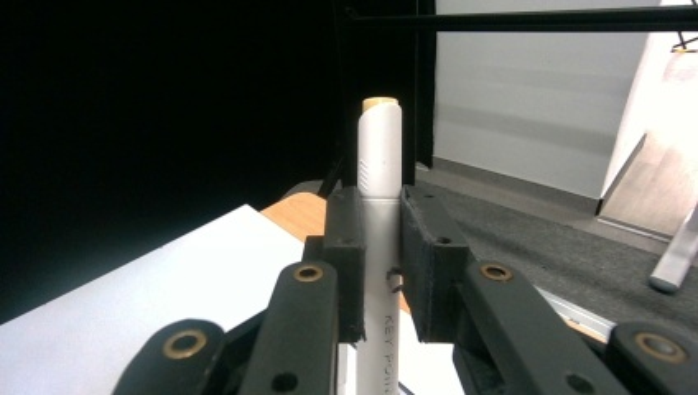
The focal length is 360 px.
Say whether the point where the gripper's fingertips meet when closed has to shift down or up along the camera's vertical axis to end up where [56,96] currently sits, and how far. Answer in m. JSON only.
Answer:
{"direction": "up", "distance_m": 0.198}

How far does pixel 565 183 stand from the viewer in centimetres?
145.7

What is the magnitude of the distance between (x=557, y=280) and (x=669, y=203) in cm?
71.4

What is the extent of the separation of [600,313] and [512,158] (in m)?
0.732

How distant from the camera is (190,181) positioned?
0.934m

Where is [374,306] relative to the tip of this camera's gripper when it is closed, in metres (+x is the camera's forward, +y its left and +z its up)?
(-0.017, 0.002, -0.023)

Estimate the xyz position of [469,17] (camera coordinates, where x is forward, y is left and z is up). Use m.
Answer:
(0.888, -0.303, 0.448)

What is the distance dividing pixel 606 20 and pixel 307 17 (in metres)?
0.781

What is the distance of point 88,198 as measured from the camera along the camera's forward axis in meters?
0.762

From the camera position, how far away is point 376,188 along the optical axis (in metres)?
0.098

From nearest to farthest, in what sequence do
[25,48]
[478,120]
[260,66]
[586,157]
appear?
[25,48]
[260,66]
[586,157]
[478,120]

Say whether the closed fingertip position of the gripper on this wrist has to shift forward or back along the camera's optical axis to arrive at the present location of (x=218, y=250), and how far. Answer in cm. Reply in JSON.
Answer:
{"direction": "forward", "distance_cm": 31.4}

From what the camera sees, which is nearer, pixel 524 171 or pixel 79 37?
pixel 79 37

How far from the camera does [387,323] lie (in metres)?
0.096

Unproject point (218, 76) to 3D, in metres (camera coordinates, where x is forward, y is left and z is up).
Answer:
(0.920, 0.336, 0.310)

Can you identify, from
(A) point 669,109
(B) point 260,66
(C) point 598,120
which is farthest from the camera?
(A) point 669,109

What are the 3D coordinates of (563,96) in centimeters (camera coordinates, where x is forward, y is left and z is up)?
(131.6, -79.8, 37.2)

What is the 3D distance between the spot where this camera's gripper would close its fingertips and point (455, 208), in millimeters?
1537

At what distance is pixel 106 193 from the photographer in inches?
31.01

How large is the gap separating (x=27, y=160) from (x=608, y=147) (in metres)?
1.675

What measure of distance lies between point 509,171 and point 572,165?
0.260 metres

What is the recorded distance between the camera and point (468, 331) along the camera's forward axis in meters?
0.068

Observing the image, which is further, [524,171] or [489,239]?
[524,171]

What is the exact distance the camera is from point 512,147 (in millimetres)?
1549

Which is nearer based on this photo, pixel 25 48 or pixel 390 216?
pixel 390 216

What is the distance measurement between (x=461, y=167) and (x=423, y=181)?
7.83 inches

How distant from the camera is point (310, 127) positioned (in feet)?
4.067
